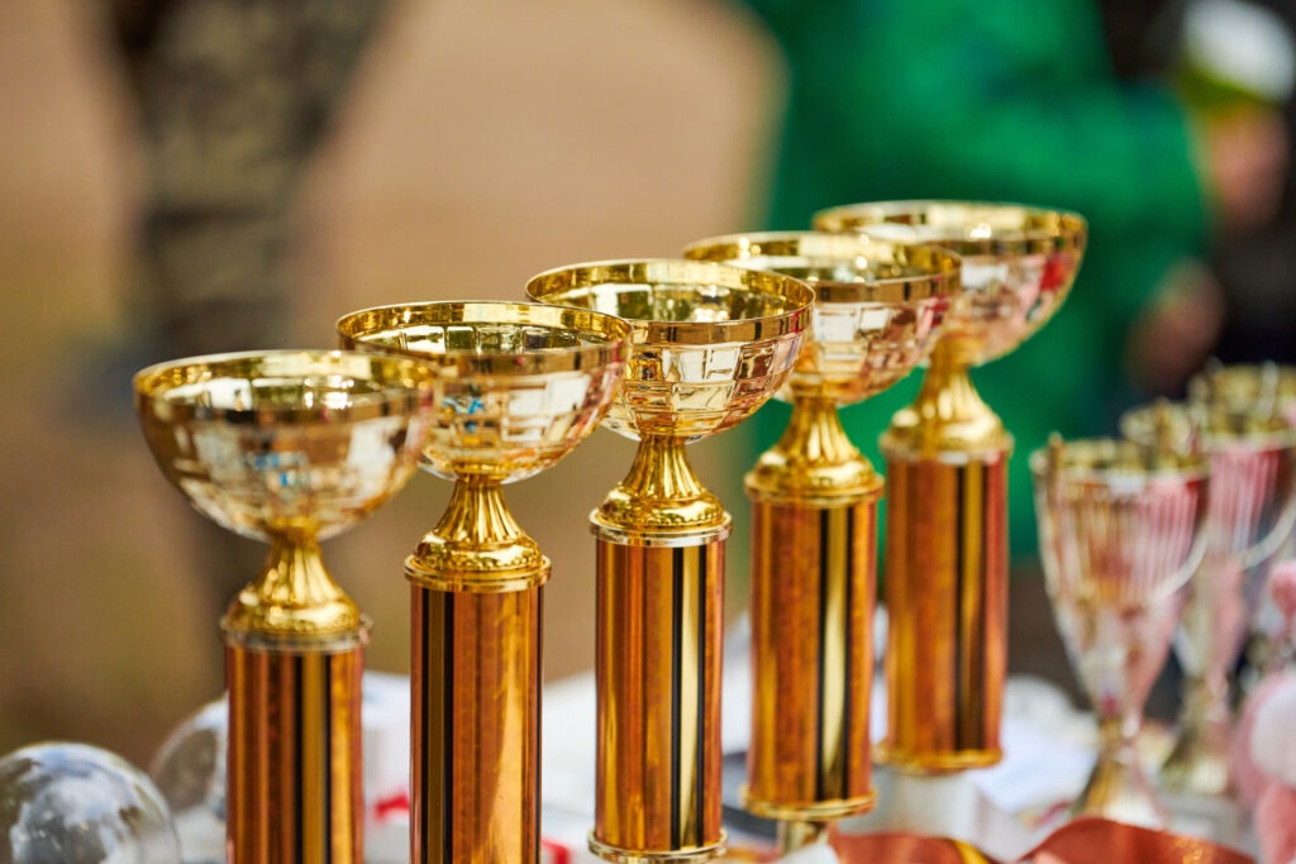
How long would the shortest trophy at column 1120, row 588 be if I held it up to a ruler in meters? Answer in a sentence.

In the real world, the longest dimension of the shortest trophy at column 1120, row 588 is about 0.18 m.

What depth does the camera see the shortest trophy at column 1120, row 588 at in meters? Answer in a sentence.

The image puts the shortest trophy at column 1120, row 588 at a depth of 1.32 m.

